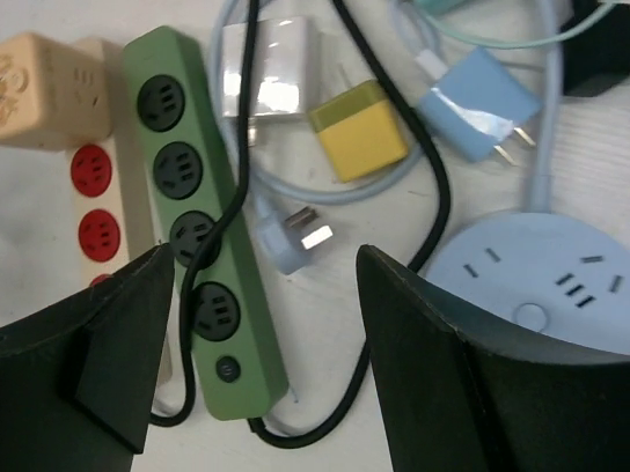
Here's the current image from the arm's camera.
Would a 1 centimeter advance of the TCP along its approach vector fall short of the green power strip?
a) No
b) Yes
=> b)
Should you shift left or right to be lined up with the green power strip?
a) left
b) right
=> a)
